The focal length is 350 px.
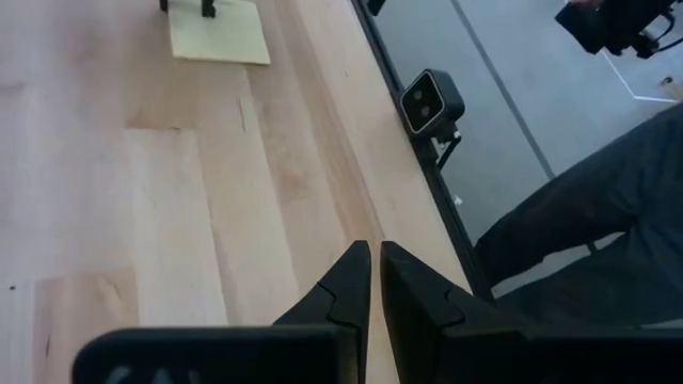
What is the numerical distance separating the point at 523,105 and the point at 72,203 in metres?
1.957

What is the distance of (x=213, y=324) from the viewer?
0.643ft

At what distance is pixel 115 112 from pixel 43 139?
42 mm

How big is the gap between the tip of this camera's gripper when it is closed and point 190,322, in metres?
0.137

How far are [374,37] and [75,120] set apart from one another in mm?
287

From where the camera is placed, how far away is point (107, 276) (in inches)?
7.31

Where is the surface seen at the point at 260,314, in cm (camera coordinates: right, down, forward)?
(-5.1, 7.2, 20.9)

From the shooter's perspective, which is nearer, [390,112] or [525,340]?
[525,340]

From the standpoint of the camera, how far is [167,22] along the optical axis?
0.275 meters

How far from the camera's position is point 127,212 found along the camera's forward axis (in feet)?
0.667

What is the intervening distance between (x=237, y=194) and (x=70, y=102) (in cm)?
11.8

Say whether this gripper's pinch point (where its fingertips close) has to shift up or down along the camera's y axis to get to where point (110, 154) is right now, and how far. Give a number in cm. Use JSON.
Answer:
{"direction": "up", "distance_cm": 4.5}

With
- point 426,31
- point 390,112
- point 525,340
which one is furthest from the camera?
point 426,31

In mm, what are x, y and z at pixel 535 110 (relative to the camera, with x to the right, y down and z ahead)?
(984, -438, 1770)

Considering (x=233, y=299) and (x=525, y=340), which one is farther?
(x=233, y=299)

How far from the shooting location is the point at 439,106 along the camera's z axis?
11.45 inches

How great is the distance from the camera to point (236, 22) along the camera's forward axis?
305 millimetres

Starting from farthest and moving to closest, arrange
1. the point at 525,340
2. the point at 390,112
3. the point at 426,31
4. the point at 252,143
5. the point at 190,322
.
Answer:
the point at 426,31 > the point at 390,112 > the point at 252,143 > the point at 190,322 > the point at 525,340

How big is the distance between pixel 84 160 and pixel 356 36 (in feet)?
0.905

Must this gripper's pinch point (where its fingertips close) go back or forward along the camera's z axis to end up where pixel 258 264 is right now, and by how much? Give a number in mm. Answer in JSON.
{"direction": "forward", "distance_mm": 112}

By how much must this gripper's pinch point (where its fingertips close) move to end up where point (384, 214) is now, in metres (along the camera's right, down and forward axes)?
(0.022, -0.003, 0.169)

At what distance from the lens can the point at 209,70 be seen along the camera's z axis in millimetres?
271

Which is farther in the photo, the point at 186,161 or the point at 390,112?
the point at 390,112

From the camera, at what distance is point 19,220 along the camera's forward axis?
0.181m

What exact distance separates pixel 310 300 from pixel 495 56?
211.6 cm

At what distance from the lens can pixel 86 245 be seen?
18.8 cm

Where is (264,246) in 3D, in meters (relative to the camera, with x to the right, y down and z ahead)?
(-0.053, 0.034, 0.228)
